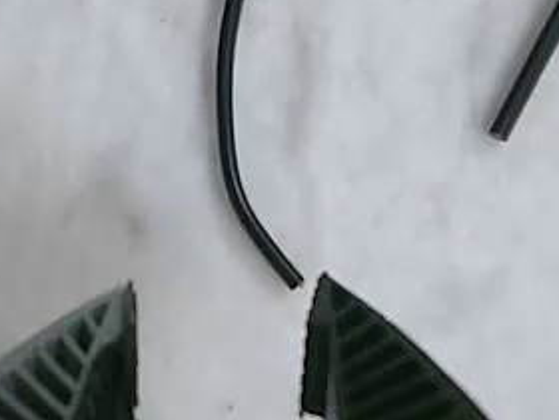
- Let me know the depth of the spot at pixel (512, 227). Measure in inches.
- 6.8 inches
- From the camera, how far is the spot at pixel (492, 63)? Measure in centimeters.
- 17.5 centimeters
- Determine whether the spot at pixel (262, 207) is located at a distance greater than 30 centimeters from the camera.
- no
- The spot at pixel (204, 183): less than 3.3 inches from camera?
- no
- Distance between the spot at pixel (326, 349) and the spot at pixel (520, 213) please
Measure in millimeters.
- 71 millimeters
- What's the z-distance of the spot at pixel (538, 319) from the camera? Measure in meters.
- 0.171 meters
